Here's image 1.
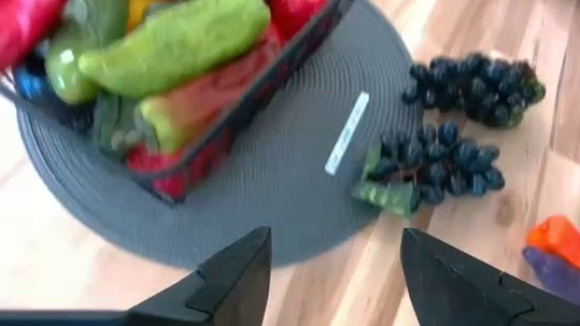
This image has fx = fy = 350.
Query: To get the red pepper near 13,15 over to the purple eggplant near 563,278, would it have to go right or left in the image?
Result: right
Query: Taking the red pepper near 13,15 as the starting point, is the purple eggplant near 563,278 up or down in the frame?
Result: down
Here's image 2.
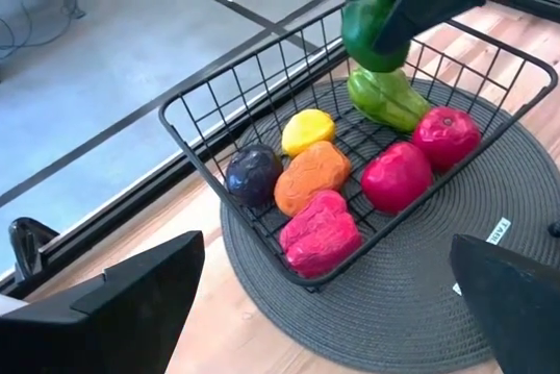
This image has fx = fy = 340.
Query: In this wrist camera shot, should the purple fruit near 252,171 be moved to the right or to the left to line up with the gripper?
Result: right
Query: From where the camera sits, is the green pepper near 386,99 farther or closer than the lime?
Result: farther
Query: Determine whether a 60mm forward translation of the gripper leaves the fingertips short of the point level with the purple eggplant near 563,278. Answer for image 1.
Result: Yes
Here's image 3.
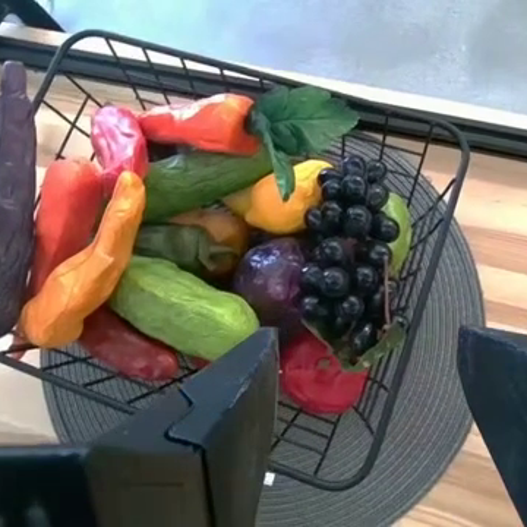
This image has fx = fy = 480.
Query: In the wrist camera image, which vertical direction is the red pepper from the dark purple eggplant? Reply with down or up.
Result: up
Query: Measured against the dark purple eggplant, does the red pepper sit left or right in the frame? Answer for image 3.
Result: right
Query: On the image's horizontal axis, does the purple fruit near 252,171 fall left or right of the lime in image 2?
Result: left
